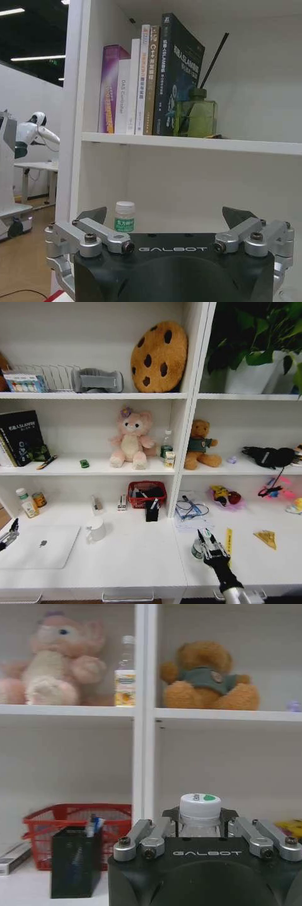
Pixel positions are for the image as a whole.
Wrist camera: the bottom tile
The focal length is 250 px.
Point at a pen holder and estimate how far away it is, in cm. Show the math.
Location: (75, 861)
Edges: (52, 862), (100, 862)
Size in pixels = 100 − 52 = 48 px
Real size ≈ 8.4 cm
Distance = focal length × real size / size in pixels = 250 × 8.4 / 48 = 43.8 cm
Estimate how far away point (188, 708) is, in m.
0.479
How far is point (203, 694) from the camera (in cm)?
56.3
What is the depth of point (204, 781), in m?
0.703
